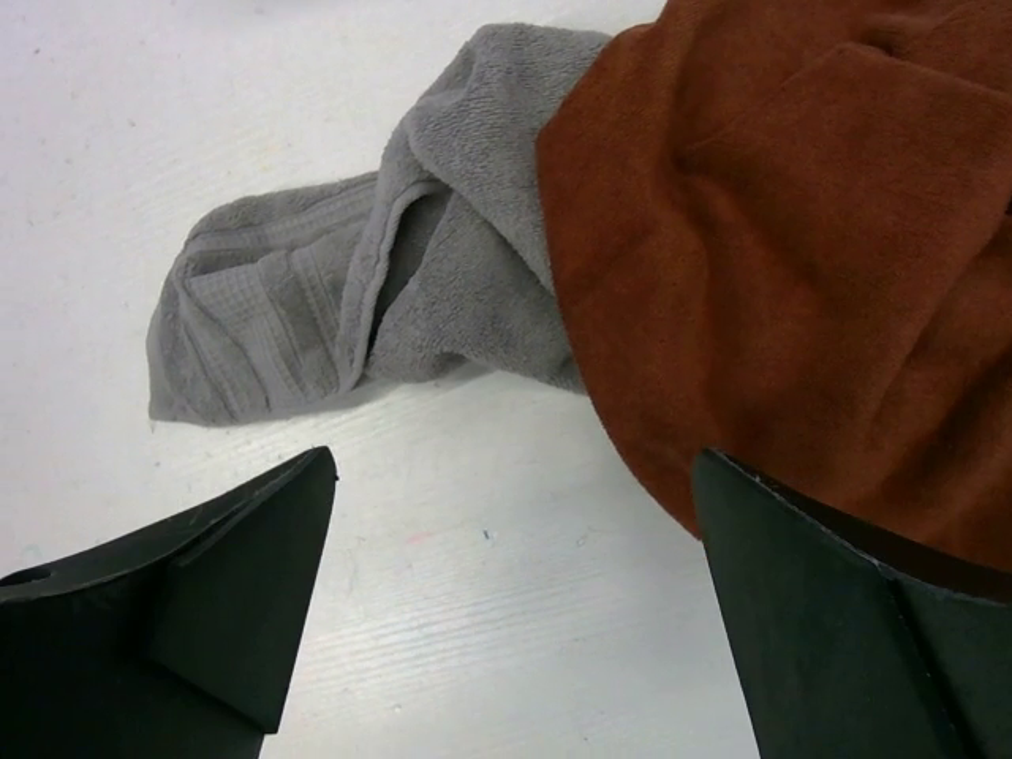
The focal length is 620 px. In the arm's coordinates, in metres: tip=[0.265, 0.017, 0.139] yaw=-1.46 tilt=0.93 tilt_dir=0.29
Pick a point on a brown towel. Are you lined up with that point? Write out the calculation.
Brown towel: at (778, 174)
Spot straight below the gripper: (583, 440)
Error right in the image: about 0.070 m
Error up in the image: about 0.086 m
Image right, in the arm's axes = (cos(yaw), sin(yaw)) = (cos(-1.46), sin(-1.46)) = (0.111, -0.994)
Image up, in the arm's axes = (-sin(yaw), cos(yaw)) = (0.994, 0.111)
Move = error right * image right + error up * image up = 0.070 * (0.111, -0.994) + 0.086 * (0.994, 0.111) = (0.093, -0.060) m
New position = tip + move = (0.265, 0.017) + (0.093, -0.060) = (0.358, -0.043) m
Length of the move = sqrt(0.093^2 + (-0.060)^2) = 0.111 m
Lined up (within 0.02 m)? 0.111 >= 0.02, so no
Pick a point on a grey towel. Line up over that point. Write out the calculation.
Grey towel: at (402, 272)
Spot straight below the gripper: (583, 440)
Error right in the image: about -0.066 m
Error up in the image: about 0.068 m
Image right, in the arm's axes = (cos(yaw), sin(yaw)) = (cos(-1.46), sin(-1.46)) = (0.111, -0.994)
Image up, in the arm's axes = (-sin(yaw), cos(yaw)) = (0.994, 0.111)
Move = error right * image right + error up * image up = -0.066 * (0.111, -0.994) + 0.068 * (0.994, 0.111) = (0.060, 0.073) m
New position = tip + move = (0.265, 0.017) + (0.060, 0.073) = (0.325, 0.090) m
Length of the move = sqrt(0.060^2 + 0.073^2) = 0.094 m
Lined up already (within 0.02 m)? 0.094 >= 0.02, so no
